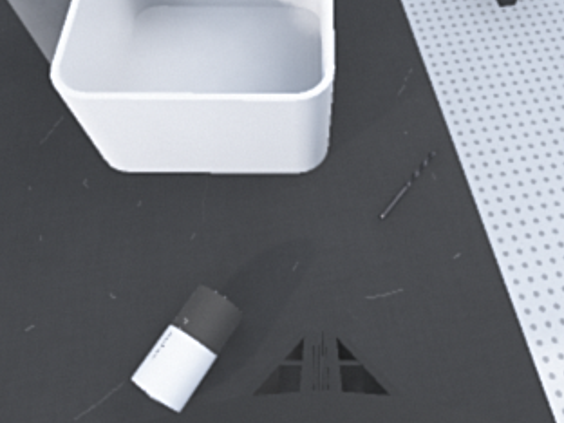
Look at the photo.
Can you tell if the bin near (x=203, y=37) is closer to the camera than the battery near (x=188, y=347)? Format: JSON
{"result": false}
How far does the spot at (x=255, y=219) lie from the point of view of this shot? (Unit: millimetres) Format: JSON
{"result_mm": 276}
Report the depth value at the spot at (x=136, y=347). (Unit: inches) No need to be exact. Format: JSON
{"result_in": 10}
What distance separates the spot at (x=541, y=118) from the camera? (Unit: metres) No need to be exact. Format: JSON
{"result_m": 1.32}
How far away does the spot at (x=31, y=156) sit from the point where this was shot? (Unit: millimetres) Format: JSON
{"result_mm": 299}
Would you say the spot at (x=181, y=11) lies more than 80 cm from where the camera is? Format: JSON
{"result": false}
